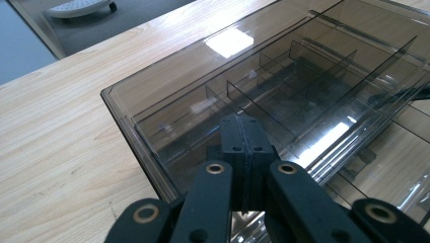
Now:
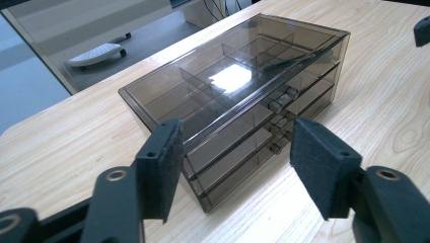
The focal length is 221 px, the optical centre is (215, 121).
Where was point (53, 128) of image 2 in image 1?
[13, 114]
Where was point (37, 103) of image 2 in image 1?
[9, 59]
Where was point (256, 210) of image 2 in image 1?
out of view
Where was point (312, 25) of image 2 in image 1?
[413, 9]
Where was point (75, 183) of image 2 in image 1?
[40, 206]
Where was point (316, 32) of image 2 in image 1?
[419, 22]
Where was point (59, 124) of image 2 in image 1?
[22, 108]
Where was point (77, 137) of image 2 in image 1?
[46, 132]
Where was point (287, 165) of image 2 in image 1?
hidden
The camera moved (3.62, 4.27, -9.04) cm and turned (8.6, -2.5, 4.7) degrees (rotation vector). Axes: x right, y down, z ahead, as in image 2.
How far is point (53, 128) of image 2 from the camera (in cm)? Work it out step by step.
In image 1: (13, 114)
Lens distortion: small
Without the rotation = (13, 114) rotated by (-8.6, 2.5, -4.7) degrees = (29, 163)
Parallax in y = 163 - 128 = 35 px
Pixels from centre = 163 - 121 = 42 px
Depth = (focal length * move down - pixels from centre * move ahead) / parallax = (221 * 4.27 - 42 * (-9.04)) / 35 = (943.67 - (-379.68)) / 35 = 1323.35 / 35 = 37.8 cm
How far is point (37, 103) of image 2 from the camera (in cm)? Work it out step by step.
In image 1: (9, 59)
Lens distortion: small
Without the rotation = (9, 59) rotated by (-8.6, 2.5, -4.7) degrees = (28, 111)
Parallax in x = 28 - 37 = -9 px, too small to triangulate
Depth by eye ~ 117.1 cm
